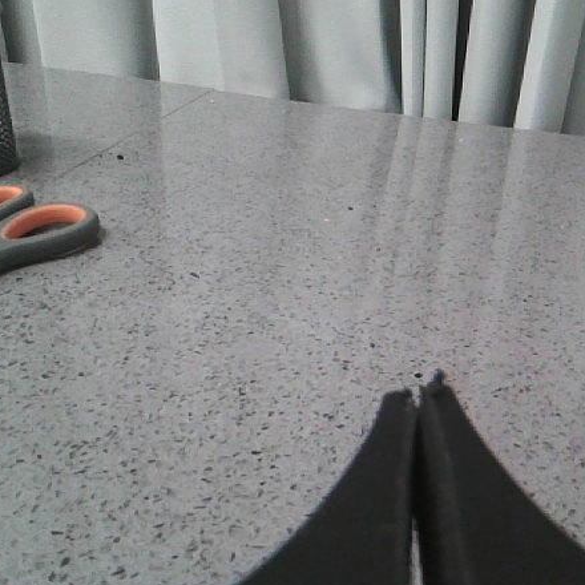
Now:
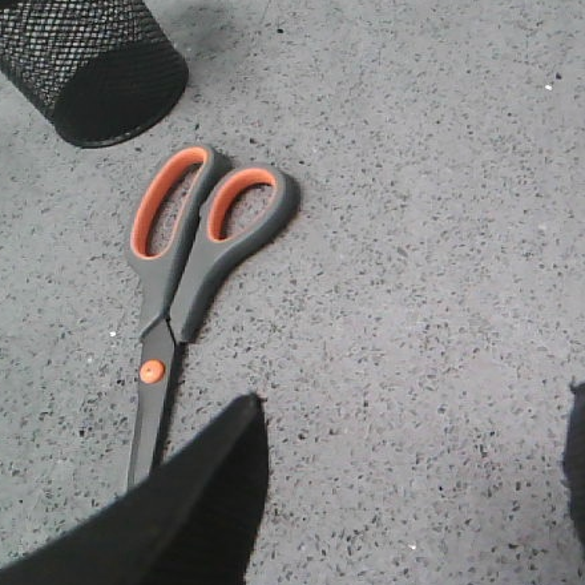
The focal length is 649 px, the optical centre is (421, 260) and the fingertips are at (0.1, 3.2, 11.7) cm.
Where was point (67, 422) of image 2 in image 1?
out of view
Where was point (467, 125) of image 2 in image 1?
[272, 220]
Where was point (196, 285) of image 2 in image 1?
out of view
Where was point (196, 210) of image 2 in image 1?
out of view
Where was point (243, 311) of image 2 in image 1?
[14, 294]
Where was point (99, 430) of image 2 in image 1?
out of view
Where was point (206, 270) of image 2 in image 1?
out of view
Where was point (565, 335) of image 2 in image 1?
[333, 329]
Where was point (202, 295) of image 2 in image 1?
out of view
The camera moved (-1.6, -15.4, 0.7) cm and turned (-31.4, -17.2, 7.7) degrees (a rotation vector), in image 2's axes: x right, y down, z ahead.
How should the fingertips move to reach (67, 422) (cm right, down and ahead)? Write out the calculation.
Match in image 1: out of view, so can't triangulate
Depth: about 27.7 cm
Right of the camera: about -14.9 cm
Down from the camera: about 6.8 cm
From the fingertips = (right, down, depth) - fingertips = (-14.9, 6.8, 27.7) - (0.1, 3.2, 11.7) = (-15.0, 3.6, 16.0) cm
Between the fingers? no
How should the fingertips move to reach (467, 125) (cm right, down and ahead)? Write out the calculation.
Match in image 1: (272, 220)
Lens distortion: small
Without the rotation = (272, 220) rotated by (31.4, 17.2, -7.7) degrees = (432, -175)
Parallax in y = -175 - 125 = -300 px
Pixels from centre = -175 - 260 = -435 px
Depth = (focal length * move down - pixels from centre * move ahead) / parallax = (649 * (-15.4) - (-435) * 0.7) / (-300) = (-9994.6 - (-304.5)) / (-300) = -9690.1 / (-300) = 32.3 cm
Right of the camera = (x - centre x) * depth / focal length = (467 - 421) * 32.3 / 649 = 2.3 cm
Down from the camera = (y - centre y) * depth / focal length = (125 - 260) * 32.3 / 649 = -6.7 cm
From the fingertips = (right, down, depth) - fingertips = (2.3, -6.7, 32.3) - (0.1, 3.2, 11.7) = (2.2, -9.9, 20.6) cm
Between the fingers? no
